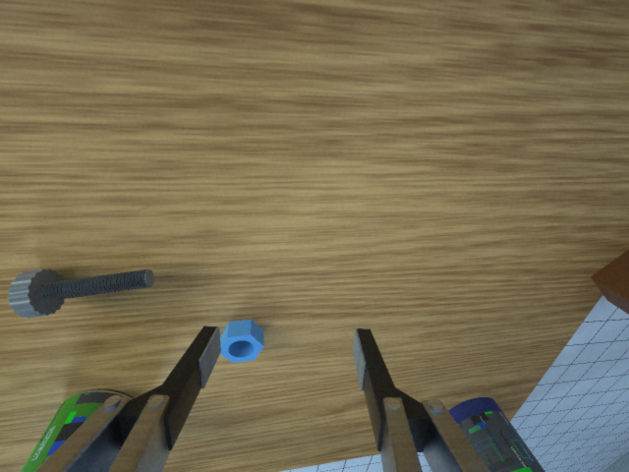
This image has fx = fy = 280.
### how far is the spot at pixel 225,95 from the nut seen at 242,347 in real life
1) 16.0 cm 2) 26.4 cm
1)

### Estimate the depth separation of the nut seen at 242,347 relative to the bolt seen at 46,291.
1) 1.9 cm 2) 5.7 cm 3) 3.3 cm 4) 10.0 cm
2)

### What depth does the camera see the spot at pixel 293,19 at?
1) 11.5 cm 2) 5.6 cm 3) 8.0 cm 4) 3.9 cm
1)

### From the camera's point of view, is the spot at pixel 303,407 more than 60 cm away?
1) Yes 2) No
2)

### For this image, determine the depth of the spot at pixel 257,309.
1) 10.5 cm 2) 19.0 cm
2)

### How far does the spot at pixel 91,55 lie from the point of view of this shot?
1) 11.0 cm 2) 22.2 cm
1)

